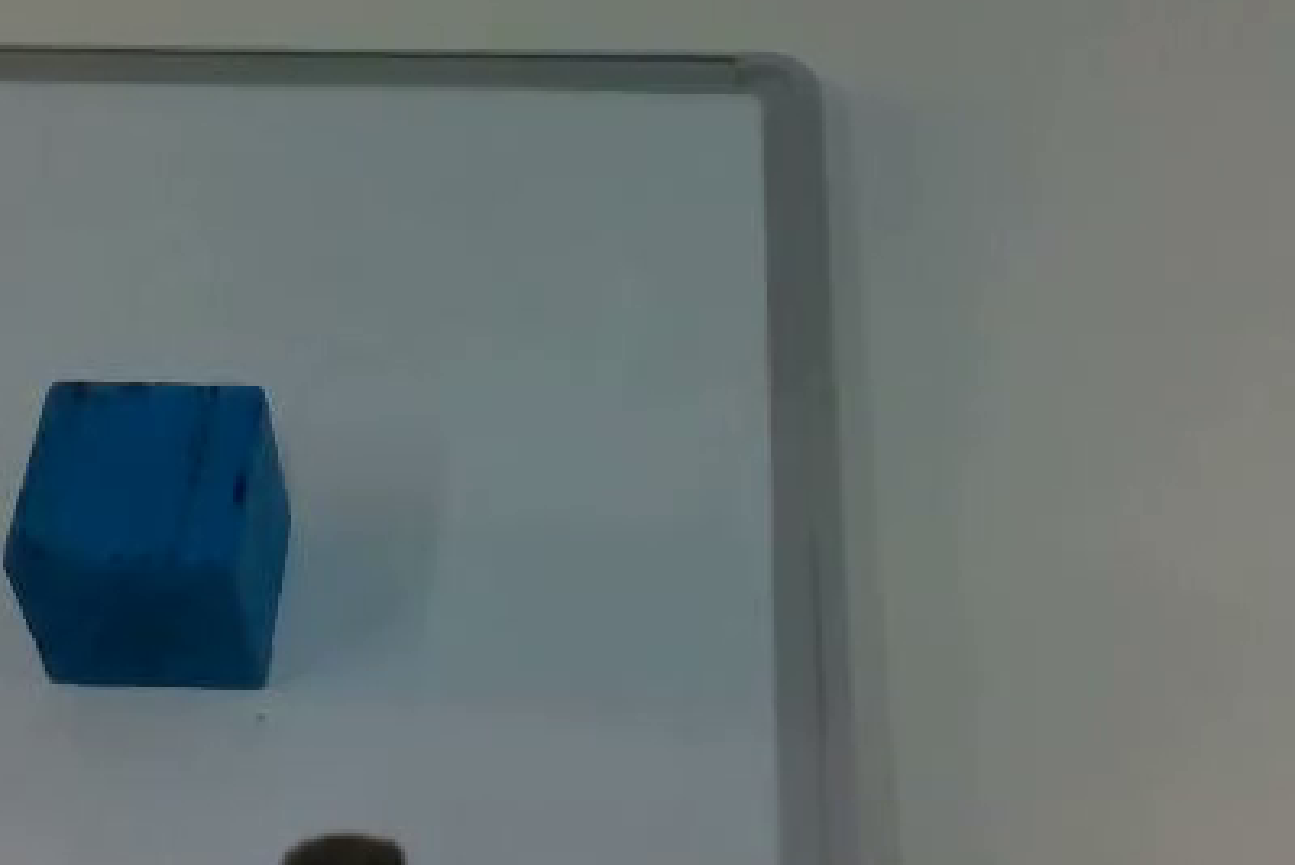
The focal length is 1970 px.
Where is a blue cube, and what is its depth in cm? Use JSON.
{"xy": [150, 529], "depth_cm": 41.3}
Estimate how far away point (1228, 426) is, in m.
0.486
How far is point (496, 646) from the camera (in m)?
0.451
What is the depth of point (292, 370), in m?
0.510
